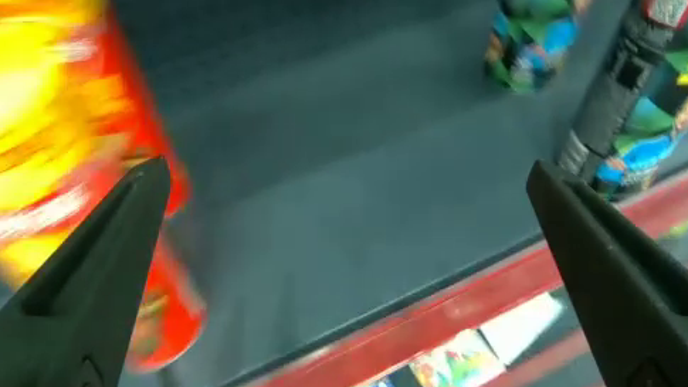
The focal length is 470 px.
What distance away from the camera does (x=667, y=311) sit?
81mm

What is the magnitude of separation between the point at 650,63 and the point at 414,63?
243mm

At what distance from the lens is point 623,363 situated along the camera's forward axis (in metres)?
0.091

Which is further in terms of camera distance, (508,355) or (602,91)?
(508,355)

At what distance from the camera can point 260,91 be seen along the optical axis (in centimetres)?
48.4

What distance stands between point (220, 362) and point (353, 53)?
0.356 meters

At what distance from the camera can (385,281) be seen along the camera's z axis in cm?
33.1

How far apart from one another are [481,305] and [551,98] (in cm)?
21.7

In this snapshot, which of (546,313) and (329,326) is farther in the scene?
(546,313)

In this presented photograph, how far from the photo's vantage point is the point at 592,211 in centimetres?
10.8

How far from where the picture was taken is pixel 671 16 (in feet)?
0.870

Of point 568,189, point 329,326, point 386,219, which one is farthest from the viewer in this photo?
point 386,219

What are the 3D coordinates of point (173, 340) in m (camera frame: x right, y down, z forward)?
(-0.108, 0.094, 0.289)

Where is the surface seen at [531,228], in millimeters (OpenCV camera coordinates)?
(139, 26, 353)

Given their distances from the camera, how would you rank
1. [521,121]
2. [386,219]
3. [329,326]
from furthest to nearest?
[521,121] → [386,219] → [329,326]

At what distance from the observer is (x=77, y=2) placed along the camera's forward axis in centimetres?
25.0

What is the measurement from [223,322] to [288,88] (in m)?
0.261

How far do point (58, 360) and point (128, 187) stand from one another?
47 mm

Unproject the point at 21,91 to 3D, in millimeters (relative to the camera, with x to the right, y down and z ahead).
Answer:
(-117, -37, 161)

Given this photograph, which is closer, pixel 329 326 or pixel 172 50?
pixel 329 326

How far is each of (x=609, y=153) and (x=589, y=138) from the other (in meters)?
0.017

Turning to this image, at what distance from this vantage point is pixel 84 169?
18.9 cm

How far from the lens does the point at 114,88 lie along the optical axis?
0.945 feet
